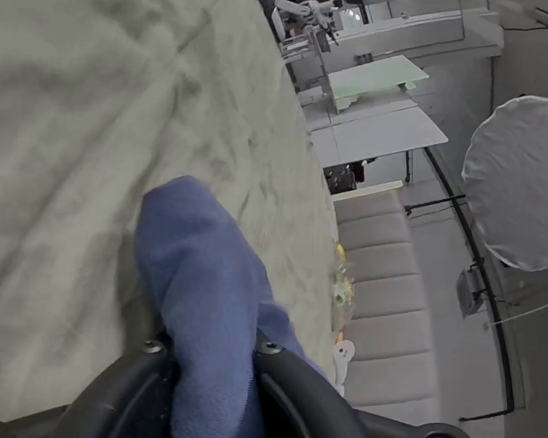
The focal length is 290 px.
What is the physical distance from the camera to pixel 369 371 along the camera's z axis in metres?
0.915

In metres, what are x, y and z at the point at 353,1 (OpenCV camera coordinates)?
(1.257, -2.911, 3.185)

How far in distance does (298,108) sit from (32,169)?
97.5 centimetres

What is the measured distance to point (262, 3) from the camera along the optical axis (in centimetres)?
310.9

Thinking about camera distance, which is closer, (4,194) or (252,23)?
(4,194)

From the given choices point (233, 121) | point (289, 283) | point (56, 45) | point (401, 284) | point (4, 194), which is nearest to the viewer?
point (4, 194)

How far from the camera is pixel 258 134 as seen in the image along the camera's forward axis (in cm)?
37.4

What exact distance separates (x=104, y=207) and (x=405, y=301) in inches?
45.03

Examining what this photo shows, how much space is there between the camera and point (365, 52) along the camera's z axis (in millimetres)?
5171

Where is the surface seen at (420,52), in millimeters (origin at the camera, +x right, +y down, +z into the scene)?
(3357, -3460, 5154)

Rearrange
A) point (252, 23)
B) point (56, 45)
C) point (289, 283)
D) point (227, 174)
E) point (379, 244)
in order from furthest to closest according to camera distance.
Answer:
point (379, 244) > point (252, 23) > point (289, 283) > point (227, 174) > point (56, 45)

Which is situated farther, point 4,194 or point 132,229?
point 132,229

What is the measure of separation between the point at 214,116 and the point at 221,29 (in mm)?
160

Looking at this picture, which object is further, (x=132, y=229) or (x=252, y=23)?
(x=252, y=23)

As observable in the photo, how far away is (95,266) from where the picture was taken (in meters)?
0.101

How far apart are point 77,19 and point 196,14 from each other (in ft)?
0.600

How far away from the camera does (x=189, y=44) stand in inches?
8.40

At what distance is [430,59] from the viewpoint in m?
5.272

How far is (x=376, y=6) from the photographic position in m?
5.858

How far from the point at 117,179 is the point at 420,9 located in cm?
807.7

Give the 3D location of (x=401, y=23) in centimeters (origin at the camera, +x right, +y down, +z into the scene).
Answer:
(289.0, -393.6, 482.7)

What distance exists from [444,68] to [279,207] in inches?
295.35

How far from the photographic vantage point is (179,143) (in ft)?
0.584
